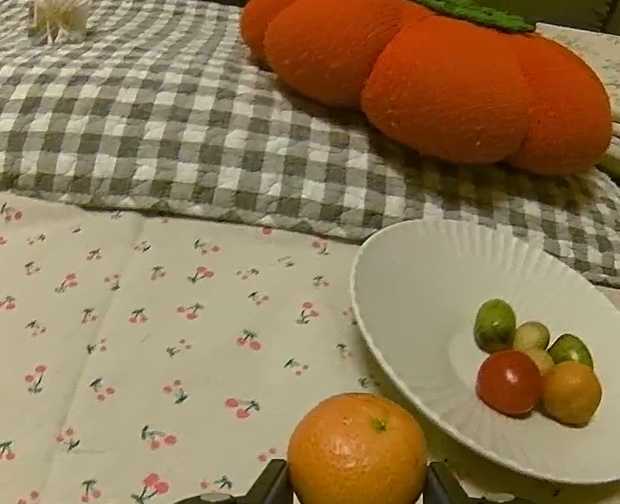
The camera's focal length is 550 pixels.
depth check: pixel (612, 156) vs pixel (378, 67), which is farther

Pixel (612, 156).

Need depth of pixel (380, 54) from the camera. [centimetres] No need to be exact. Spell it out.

Thirty-eight centimetres.

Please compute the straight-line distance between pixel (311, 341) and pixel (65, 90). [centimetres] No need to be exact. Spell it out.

Twenty-eight centimetres.

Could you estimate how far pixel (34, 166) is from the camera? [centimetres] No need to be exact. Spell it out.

Thirty-six centimetres.

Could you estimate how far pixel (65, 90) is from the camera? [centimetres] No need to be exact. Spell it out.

Thirty-nine centimetres.

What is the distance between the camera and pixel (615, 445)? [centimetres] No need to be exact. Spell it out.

Twenty-five centimetres.

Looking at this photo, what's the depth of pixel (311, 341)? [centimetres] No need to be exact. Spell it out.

Thirty centimetres.

